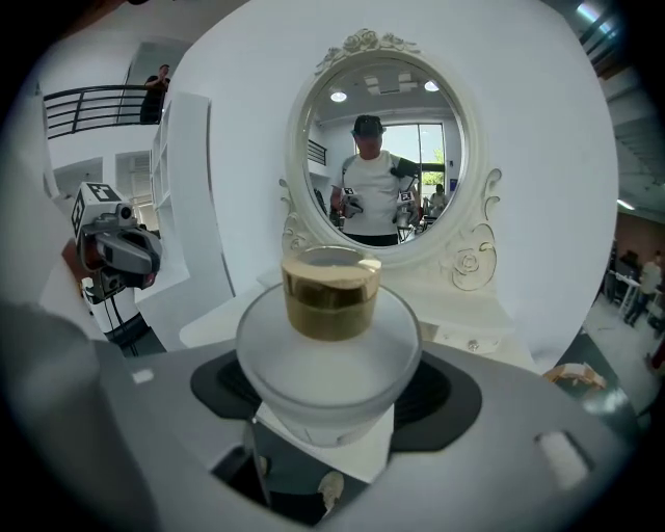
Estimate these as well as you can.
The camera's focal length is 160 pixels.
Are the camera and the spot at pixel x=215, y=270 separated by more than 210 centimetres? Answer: No
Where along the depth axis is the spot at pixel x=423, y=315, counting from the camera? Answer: 31.5 centimetres
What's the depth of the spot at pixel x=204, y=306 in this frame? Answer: 85.9 centimetres
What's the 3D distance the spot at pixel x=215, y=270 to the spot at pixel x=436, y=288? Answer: 121.0 centimetres
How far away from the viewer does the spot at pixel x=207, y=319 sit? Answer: 43.1 centimetres
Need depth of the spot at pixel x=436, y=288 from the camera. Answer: 37.9 centimetres
